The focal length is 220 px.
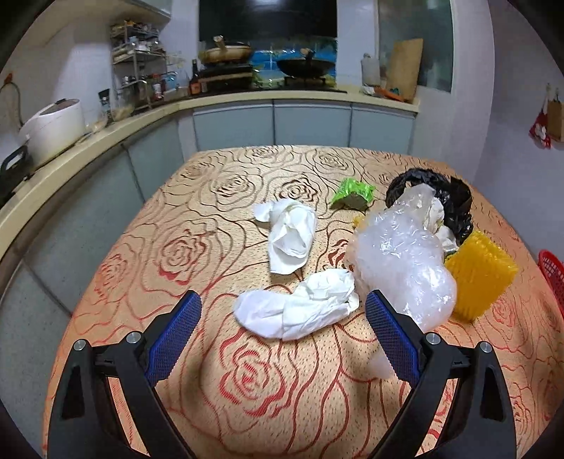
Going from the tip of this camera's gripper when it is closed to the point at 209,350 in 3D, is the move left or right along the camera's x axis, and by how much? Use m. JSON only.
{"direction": "left", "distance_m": 0.052}

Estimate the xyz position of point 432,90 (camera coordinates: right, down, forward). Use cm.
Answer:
(71.8, -68.5, 67.2)

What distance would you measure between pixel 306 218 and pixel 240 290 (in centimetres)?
8.8

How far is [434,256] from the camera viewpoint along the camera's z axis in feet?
0.406

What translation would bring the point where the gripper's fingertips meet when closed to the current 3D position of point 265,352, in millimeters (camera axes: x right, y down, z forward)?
(-11, 48, 6)

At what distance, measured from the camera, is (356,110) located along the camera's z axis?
2.806 feet

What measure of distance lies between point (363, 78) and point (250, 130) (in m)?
0.980

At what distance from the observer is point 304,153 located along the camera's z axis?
42.3 centimetres

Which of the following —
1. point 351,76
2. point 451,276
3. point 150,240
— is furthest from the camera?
point 351,76

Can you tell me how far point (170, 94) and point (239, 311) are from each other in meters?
1.273

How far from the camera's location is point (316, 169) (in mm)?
363

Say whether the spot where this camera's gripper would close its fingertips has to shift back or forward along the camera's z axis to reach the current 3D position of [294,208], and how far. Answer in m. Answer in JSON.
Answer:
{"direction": "forward", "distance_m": 0.080}

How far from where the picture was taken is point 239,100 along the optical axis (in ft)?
2.623

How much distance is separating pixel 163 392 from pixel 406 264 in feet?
0.600

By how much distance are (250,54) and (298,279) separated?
1219 mm

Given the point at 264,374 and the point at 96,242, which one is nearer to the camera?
the point at 264,374

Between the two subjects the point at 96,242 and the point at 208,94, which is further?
the point at 208,94

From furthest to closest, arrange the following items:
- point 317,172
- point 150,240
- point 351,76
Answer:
point 351,76 > point 317,172 > point 150,240

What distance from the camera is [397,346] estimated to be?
72 mm

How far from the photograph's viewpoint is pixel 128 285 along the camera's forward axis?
0.580 feet

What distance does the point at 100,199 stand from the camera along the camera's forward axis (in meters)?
0.373

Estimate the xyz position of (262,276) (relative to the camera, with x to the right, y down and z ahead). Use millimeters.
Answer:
(-18, 37, 191)

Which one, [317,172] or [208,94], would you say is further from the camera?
[208,94]

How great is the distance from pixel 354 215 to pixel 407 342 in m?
0.207

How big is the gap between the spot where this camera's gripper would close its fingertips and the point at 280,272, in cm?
4.2

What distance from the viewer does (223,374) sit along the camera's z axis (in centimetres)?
12.3

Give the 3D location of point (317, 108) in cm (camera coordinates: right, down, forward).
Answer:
(16.1, -56.2, 85.0)
